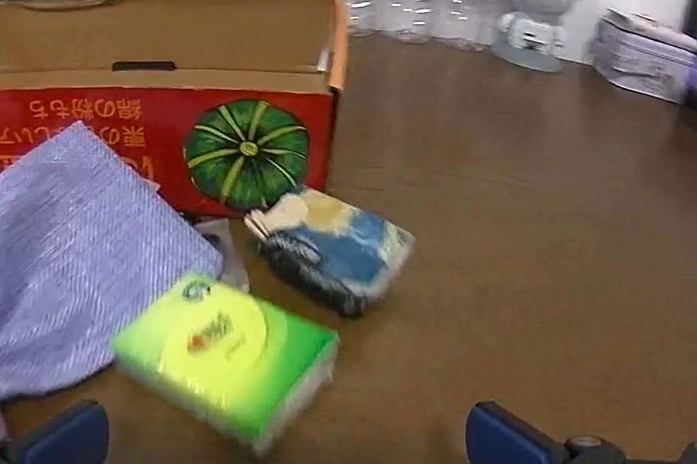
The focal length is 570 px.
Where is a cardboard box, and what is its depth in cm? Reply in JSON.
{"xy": [168, 57], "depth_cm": 45.1}
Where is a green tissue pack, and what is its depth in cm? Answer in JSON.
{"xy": [236, 360], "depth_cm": 18.7}
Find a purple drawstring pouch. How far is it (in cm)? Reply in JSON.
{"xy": [68, 244], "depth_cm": 21.5}
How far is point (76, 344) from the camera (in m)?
0.201
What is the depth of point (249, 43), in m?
0.440
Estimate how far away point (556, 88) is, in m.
0.495
